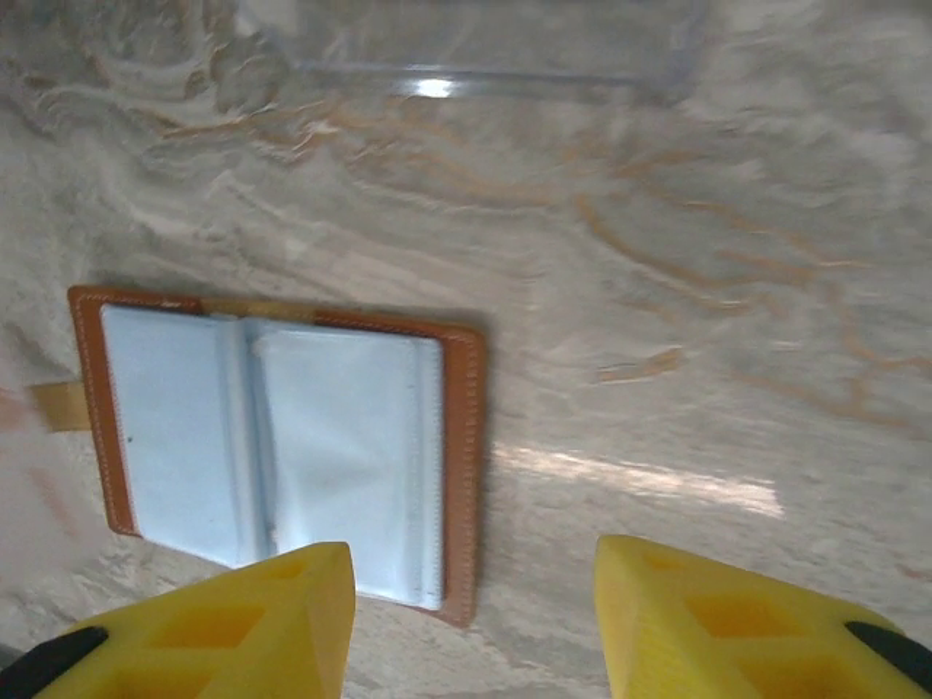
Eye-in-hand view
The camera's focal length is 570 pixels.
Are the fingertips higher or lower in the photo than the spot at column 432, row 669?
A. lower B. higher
B
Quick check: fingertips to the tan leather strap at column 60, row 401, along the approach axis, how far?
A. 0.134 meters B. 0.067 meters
A
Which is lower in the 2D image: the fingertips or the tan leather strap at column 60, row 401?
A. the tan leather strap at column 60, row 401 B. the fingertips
B
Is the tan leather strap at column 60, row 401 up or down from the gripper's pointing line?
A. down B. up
A
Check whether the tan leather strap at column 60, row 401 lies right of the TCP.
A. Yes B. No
B
